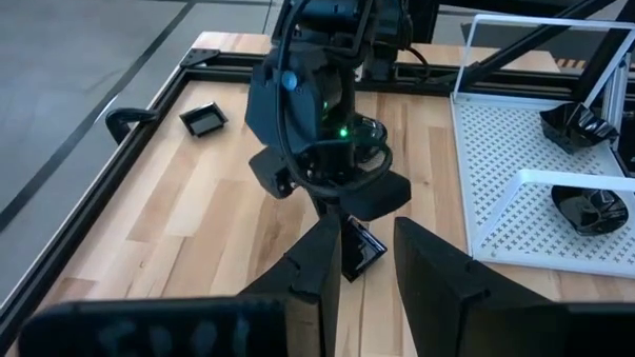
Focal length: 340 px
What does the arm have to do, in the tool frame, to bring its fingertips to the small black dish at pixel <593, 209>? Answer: 305mm to the right, 133mm down, 284mm forward
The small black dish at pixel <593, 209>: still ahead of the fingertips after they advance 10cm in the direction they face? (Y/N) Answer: Y
